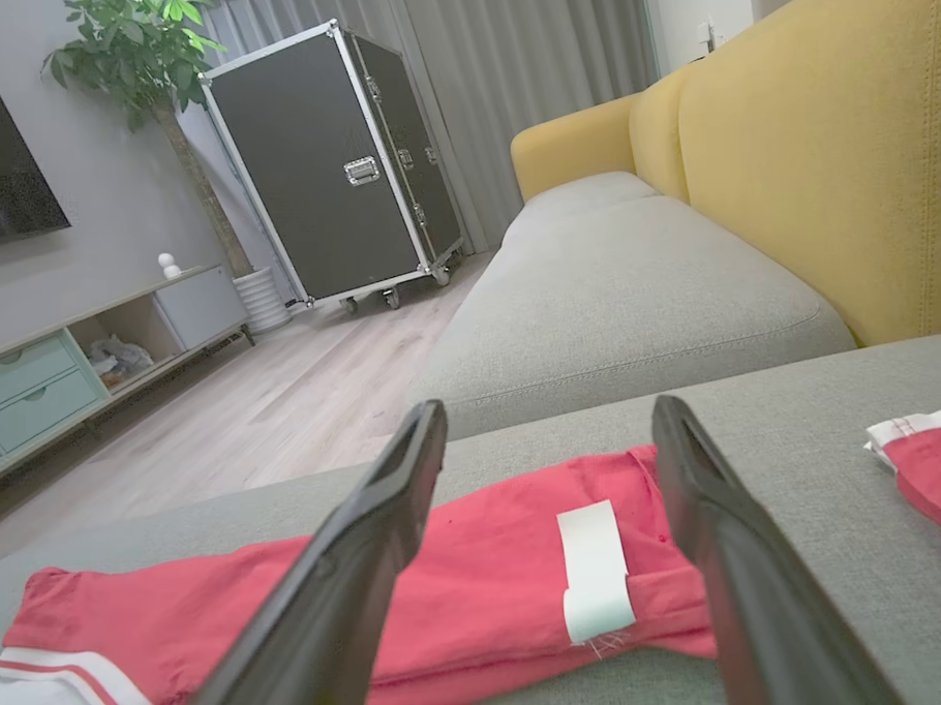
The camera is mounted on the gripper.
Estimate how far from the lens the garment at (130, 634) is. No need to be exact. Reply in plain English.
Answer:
The distance between the lens and the garment at (130, 634) is 264 millimeters.
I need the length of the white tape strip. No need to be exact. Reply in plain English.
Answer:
Tip to tip, the white tape strip measures about 55 millimeters.
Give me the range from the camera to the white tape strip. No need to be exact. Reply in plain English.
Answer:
The distance from the camera to the white tape strip comes out to 192 millimeters.
